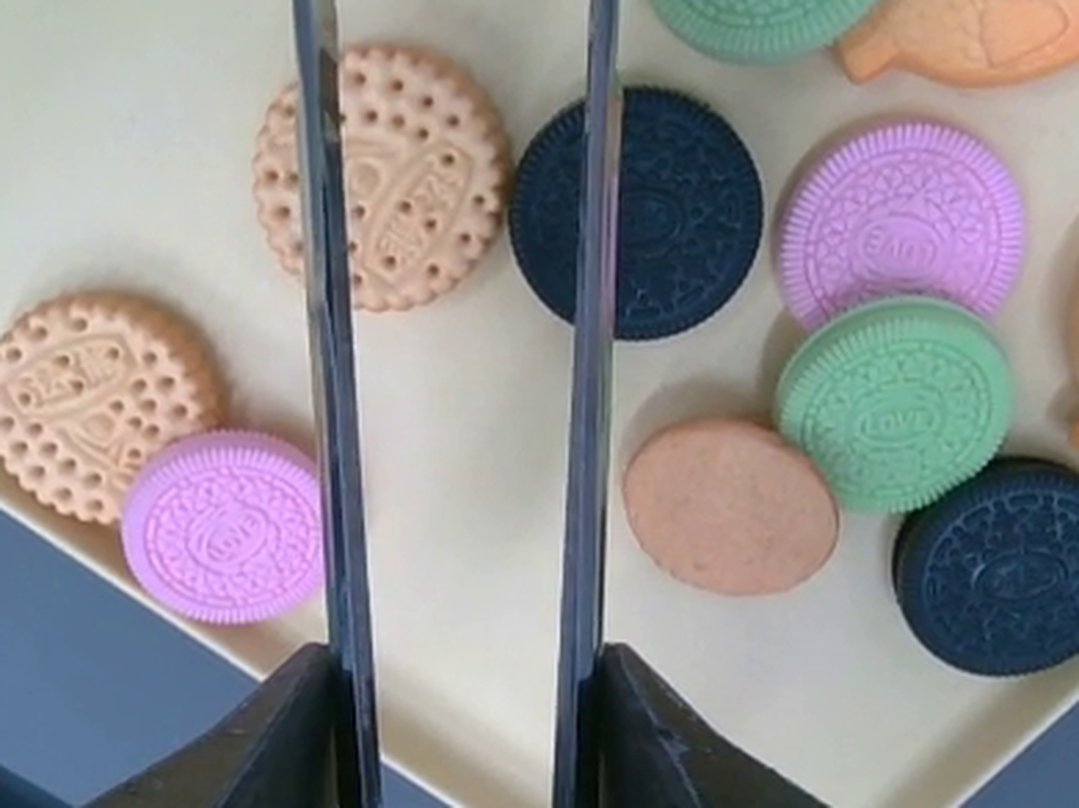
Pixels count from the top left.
Prompt: Does the round orange cookie at (97, 379) need to be pushed right or left to be horizontally centred in the photo?
Response: Right.

Prompt: width of the round orange cookie at (97, 379) more than 0.03 metres?
Response: Yes.

